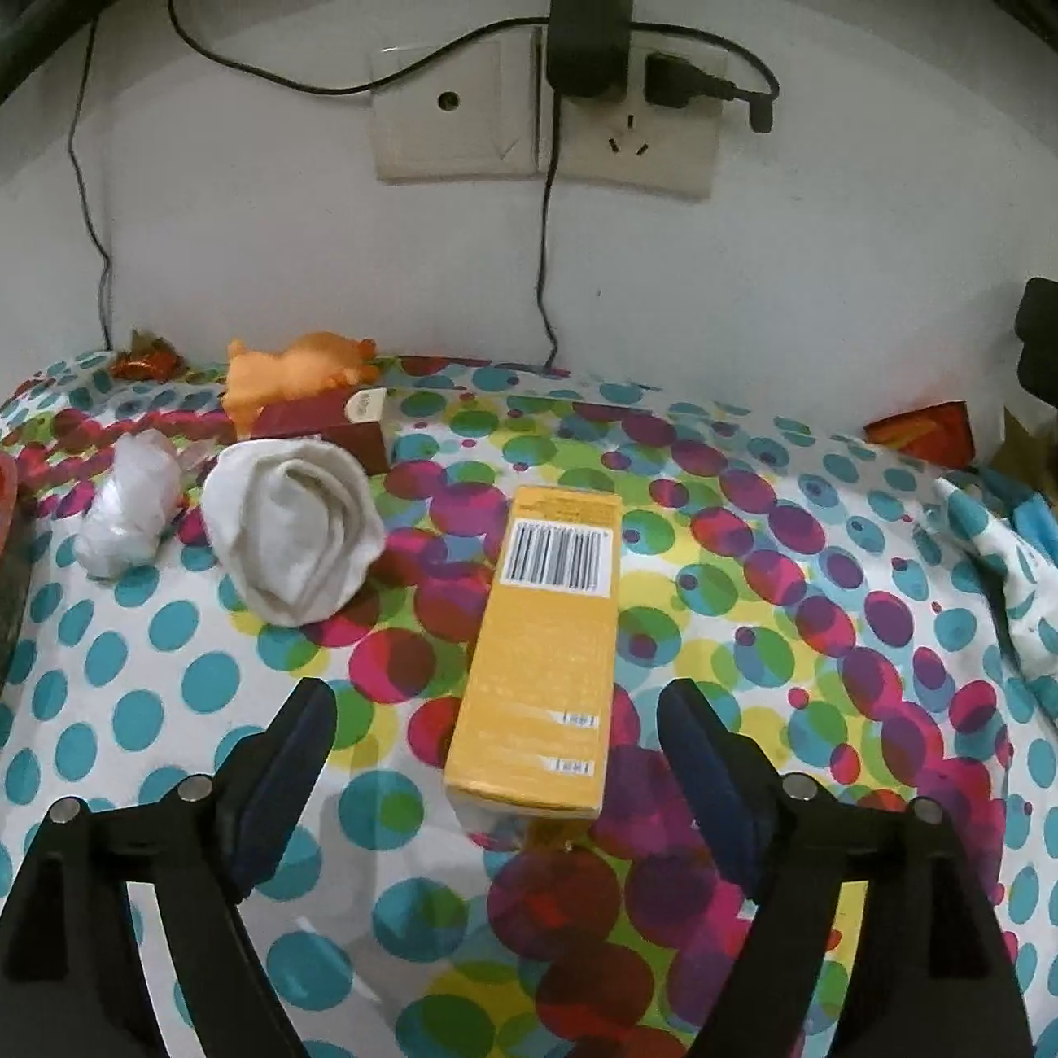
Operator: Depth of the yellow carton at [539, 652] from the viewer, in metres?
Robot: 0.102 metres
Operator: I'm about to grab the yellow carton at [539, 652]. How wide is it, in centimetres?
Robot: 2.9 centimetres
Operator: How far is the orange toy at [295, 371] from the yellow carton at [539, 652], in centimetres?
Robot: 19.0 centimetres
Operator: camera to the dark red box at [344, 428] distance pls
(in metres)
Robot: 0.200 metres
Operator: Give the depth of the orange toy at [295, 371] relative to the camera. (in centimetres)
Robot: 21.7 centimetres
